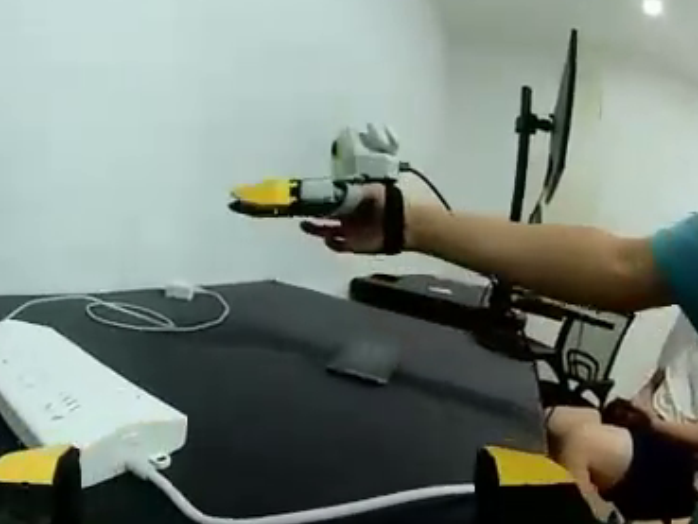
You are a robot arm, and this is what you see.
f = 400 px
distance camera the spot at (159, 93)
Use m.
around 0.628 m
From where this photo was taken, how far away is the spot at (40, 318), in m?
around 0.388 m
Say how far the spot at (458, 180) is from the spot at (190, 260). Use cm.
around 221.8 cm
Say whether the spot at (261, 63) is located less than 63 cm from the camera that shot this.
nope
